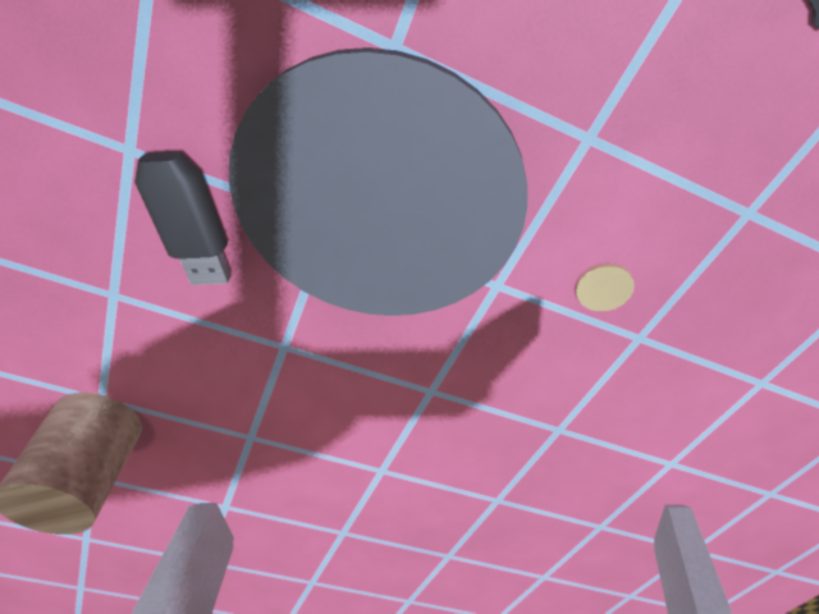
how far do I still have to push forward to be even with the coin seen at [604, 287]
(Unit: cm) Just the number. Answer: 9.1
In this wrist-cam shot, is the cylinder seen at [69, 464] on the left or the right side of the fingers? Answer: left
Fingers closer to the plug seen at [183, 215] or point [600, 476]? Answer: plug seen at [183, 215]
